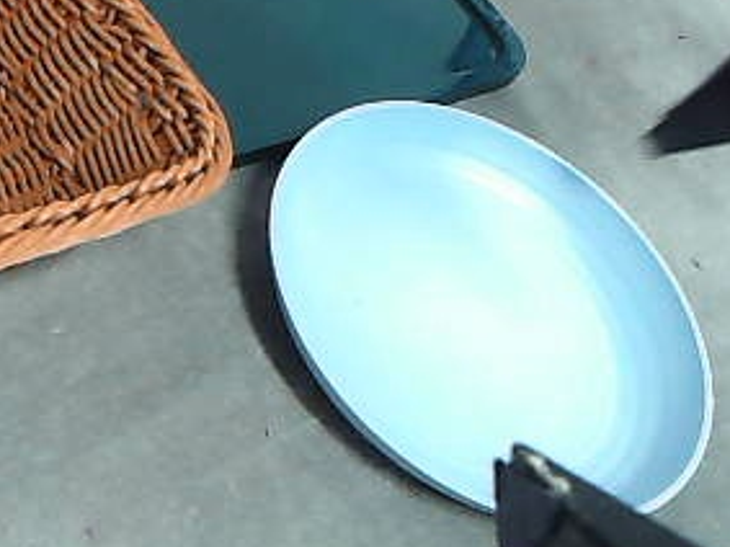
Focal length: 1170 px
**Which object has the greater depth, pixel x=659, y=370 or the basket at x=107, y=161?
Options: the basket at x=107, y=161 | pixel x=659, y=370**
pixel x=659, y=370

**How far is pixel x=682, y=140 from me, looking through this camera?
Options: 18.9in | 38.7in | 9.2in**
18.9in

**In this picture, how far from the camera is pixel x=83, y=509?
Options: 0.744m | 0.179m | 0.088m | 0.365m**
0.365m

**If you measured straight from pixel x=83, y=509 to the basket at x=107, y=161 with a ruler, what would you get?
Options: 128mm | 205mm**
128mm

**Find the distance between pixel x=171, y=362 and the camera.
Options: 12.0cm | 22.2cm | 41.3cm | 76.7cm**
41.3cm

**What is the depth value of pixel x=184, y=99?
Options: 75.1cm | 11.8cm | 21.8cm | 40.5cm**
40.5cm

